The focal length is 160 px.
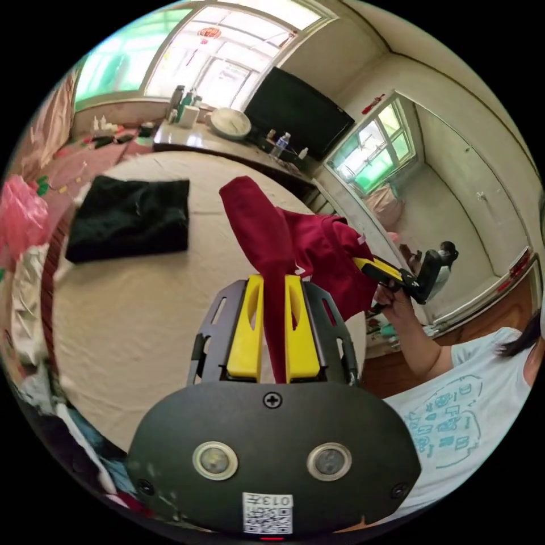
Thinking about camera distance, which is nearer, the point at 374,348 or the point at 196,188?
the point at 196,188

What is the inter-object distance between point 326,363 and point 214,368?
5.0 centimetres

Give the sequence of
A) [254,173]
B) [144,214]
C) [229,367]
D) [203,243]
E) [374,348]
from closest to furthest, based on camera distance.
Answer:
[229,367], [144,214], [203,243], [254,173], [374,348]

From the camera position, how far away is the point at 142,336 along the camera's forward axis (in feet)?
0.779

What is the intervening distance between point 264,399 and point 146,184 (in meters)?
0.544

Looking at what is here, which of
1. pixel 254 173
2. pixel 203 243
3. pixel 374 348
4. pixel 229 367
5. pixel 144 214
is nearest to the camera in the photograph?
pixel 229 367

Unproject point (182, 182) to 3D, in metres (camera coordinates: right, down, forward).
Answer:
(-0.267, -0.273, 0.367)

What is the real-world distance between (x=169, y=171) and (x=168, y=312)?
1.860 feet

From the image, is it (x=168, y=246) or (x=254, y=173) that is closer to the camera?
(x=168, y=246)

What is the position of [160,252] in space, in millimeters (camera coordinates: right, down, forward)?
(-284, -60, 333)

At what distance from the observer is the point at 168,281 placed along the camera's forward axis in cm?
32.1

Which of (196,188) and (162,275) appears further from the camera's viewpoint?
(196,188)

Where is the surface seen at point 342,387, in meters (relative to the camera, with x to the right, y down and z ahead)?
(0.025, 0.041, 0.048)

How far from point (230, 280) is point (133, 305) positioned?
248 millimetres

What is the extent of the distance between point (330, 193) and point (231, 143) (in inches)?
34.75

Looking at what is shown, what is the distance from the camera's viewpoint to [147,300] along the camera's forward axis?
0.276 meters

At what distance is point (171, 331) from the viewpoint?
0.912 feet

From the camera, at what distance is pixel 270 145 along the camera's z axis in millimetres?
998

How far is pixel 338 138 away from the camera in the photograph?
108.0 centimetres

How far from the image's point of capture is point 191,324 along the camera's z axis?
30.9 centimetres

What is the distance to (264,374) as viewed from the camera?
0.306m

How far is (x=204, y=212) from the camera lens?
477 millimetres

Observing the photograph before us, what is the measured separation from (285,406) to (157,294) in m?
0.364
